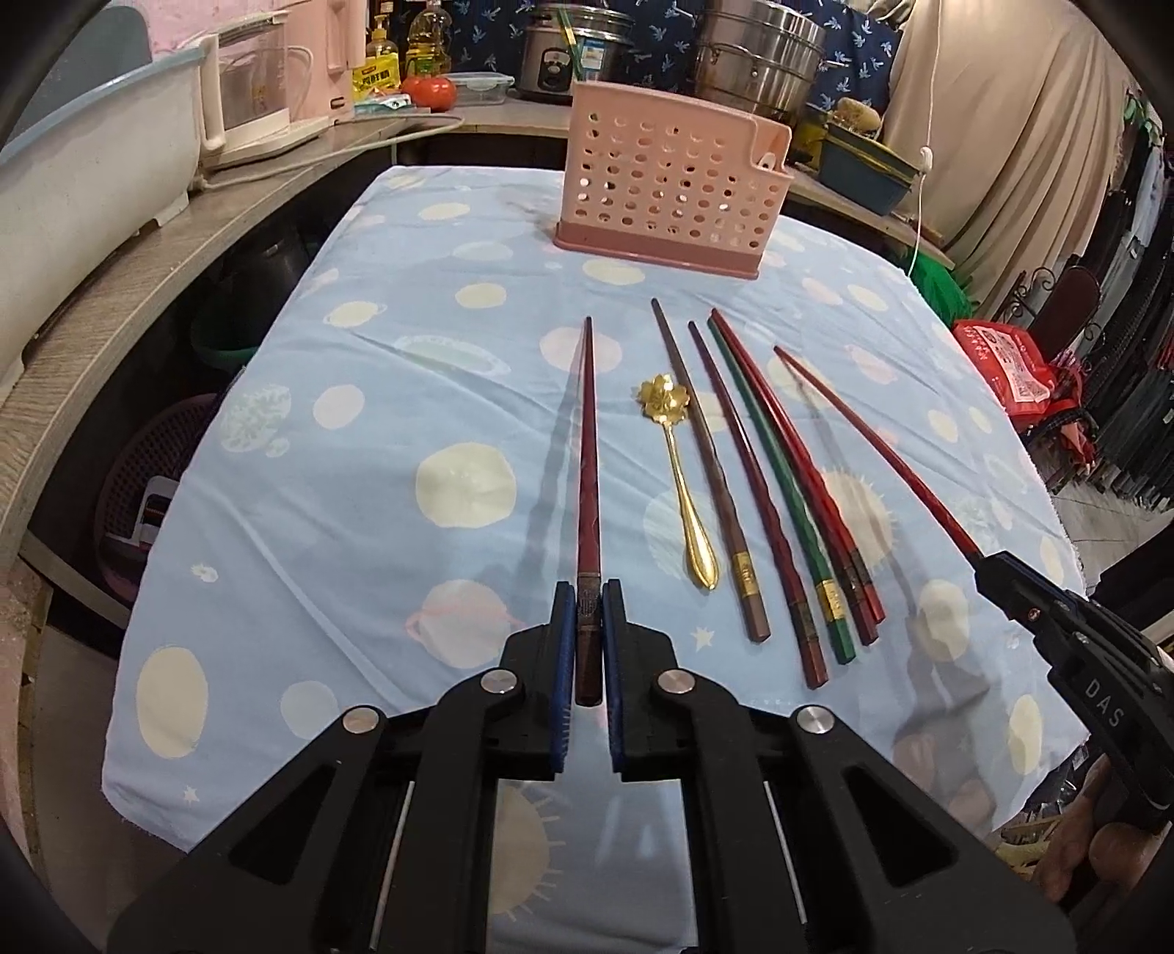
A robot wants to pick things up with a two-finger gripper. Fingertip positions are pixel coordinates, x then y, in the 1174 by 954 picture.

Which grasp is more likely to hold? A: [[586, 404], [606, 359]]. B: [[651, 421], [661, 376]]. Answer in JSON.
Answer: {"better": "B", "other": "misses"}

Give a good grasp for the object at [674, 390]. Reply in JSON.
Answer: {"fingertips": [[654, 431], [668, 371]]}

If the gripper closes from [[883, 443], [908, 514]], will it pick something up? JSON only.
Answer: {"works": false, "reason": "slips"}

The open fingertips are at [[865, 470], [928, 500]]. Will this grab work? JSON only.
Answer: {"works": true}

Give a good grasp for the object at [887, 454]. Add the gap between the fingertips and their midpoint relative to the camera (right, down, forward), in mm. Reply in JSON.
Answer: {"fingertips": [[865, 458], [928, 520]], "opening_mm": 56, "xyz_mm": [184, 8, 222]}

